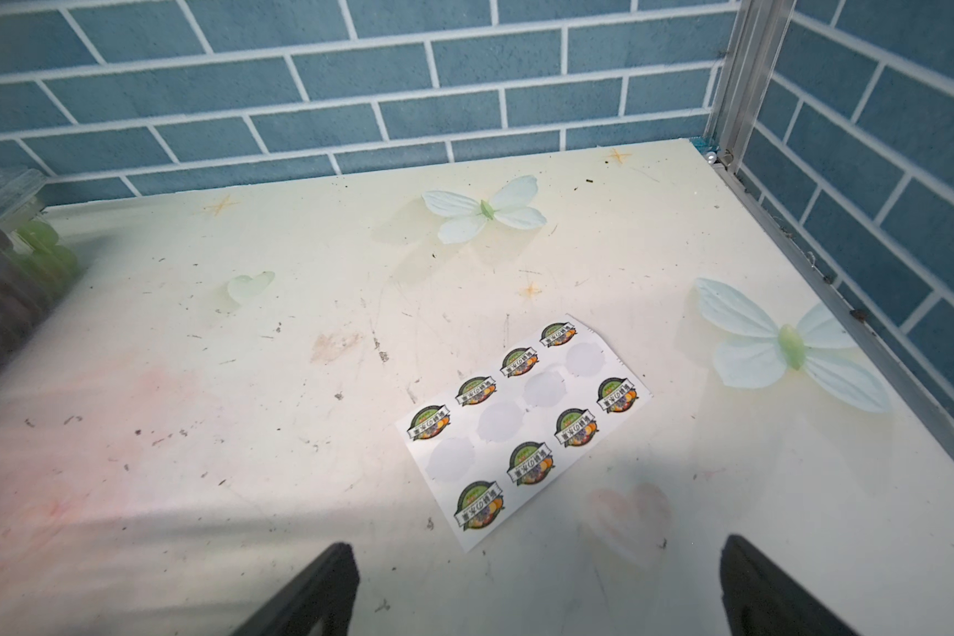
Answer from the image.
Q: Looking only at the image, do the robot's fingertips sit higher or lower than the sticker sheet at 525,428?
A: lower
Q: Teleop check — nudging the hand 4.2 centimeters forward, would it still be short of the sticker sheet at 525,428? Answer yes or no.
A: yes
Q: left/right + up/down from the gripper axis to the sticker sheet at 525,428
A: 0.2 centimeters left, 3.7 centimeters down
